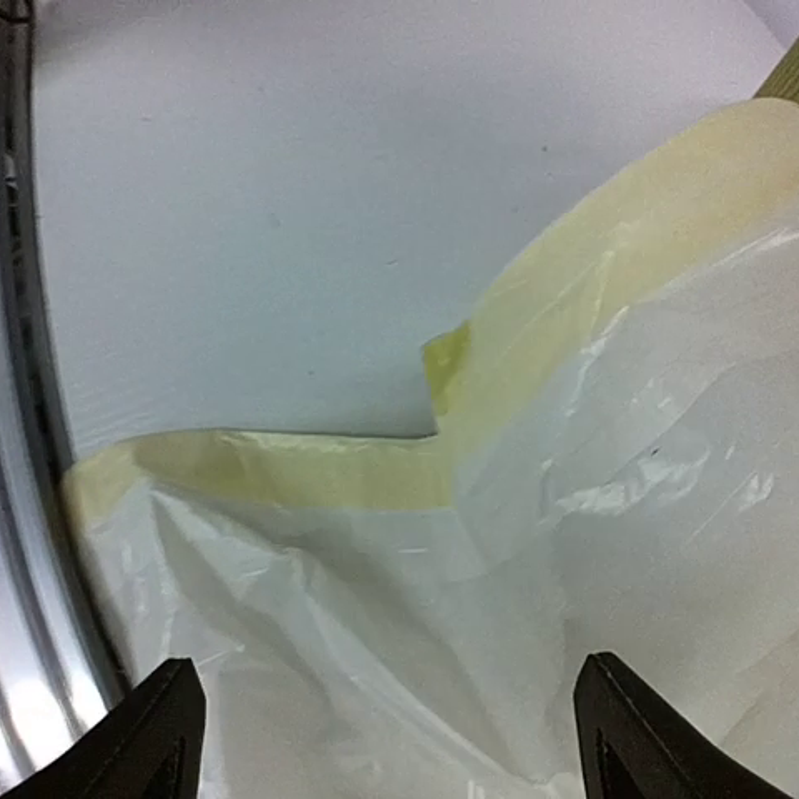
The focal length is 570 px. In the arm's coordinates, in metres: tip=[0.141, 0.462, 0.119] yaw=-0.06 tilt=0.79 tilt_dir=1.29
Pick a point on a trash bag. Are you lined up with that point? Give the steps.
Trash bag: at (383, 631)
Where the gripper would land if lowered straight down: (323, 631)
Error right in the image ~ 0.023 m
Error up in the image ~ -0.001 m
Image right, in the arm's axes = (cos(yaw), sin(yaw)) = (cos(-0.06), sin(-0.06)) = (0.998, -0.060)
Image up, in the arm's axes = (-sin(yaw), cos(yaw)) = (0.060, 0.998)
Move = error right * image right + error up * image up = 0.023 * (0.998, -0.060) + (-0.001) * (0.060, 0.998) = (0.023, -0.002) m
Goal = tip + move = (0.141, 0.462) + (0.023, -0.002) = (0.164, 0.460) m
Distance to move = sqrt(0.023**2 + (-0.002)**2) = 0.023 m
Lined up (within 0.02 m)? 0.023 >= 0.02, so no
